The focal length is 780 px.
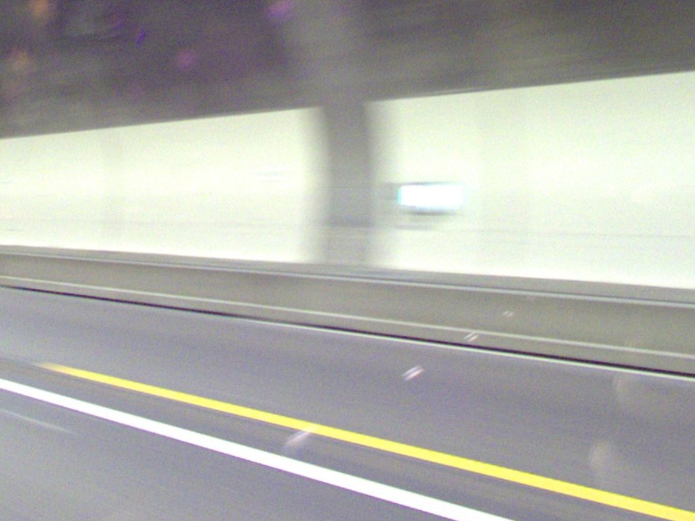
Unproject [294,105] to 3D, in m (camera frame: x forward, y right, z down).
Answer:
(14.90, -1.03, -2.92)

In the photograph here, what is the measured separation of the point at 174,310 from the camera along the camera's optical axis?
378 inches

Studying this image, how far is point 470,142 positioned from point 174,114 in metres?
6.86

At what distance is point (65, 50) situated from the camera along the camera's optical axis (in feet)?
56.1

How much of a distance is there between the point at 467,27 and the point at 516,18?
0.78 meters

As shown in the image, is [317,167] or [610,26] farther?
[317,167]

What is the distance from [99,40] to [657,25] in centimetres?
1075

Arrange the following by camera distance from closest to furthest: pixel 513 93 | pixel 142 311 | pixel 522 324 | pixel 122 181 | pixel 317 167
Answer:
pixel 522 324 < pixel 142 311 < pixel 513 93 < pixel 317 167 < pixel 122 181

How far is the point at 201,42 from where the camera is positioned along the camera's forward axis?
15.0m

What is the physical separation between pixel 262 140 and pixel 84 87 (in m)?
5.21

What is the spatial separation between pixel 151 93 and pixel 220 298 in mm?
8905

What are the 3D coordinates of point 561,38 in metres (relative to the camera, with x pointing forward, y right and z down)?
(11.84, 3.14, -3.22)

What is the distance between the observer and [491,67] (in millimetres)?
12585

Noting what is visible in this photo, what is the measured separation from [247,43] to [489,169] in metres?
5.13

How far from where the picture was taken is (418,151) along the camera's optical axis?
13817mm

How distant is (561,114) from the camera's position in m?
12.4

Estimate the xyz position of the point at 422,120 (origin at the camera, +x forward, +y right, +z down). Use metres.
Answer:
(13.61, 1.28, -2.37)

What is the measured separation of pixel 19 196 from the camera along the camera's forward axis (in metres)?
20.8

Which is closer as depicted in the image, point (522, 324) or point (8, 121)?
point (522, 324)

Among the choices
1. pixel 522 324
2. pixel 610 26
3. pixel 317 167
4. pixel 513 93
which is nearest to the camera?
pixel 522 324

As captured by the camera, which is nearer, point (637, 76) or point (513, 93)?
point (637, 76)

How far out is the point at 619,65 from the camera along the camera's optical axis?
1164cm

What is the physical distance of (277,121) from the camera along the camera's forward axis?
15248 mm
